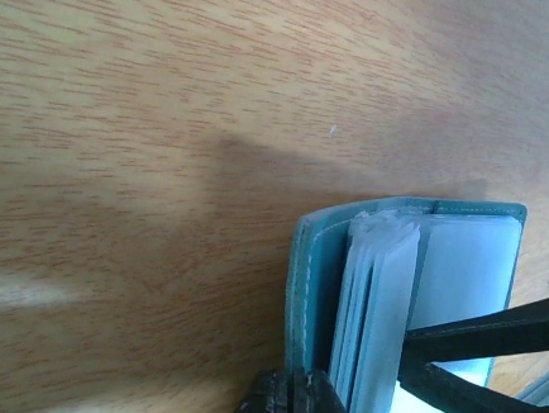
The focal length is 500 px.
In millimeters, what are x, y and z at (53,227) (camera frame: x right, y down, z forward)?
(-39, 4, 88)

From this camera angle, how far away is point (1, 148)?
0.080m

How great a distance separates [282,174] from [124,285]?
0.047 metres

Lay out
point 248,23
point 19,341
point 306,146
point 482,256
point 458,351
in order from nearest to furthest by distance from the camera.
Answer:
point 19,341
point 248,23
point 306,146
point 458,351
point 482,256

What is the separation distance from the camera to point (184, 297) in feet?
0.363

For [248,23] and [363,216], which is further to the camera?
[363,216]

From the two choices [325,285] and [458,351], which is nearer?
[325,285]

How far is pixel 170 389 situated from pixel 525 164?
0.203 m

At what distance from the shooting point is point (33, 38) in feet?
0.263

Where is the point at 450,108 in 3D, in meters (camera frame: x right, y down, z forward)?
(0.063, -0.035, 0.177)

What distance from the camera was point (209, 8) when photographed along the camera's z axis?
0.333ft

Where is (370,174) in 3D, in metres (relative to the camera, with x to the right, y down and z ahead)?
(0.029, -0.010, 0.151)

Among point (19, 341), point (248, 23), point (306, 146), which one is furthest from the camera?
point (306, 146)

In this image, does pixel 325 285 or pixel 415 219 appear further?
pixel 415 219

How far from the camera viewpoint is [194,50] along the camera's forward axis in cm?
10.1

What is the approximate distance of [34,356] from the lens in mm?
90

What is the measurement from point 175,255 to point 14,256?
32 millimetres

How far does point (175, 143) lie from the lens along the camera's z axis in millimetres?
102

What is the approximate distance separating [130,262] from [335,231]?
4.7 centimetres

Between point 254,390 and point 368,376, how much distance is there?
0.050m

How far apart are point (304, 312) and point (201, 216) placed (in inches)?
1.21

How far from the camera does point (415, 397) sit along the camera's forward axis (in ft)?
0.575

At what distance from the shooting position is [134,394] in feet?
0.349
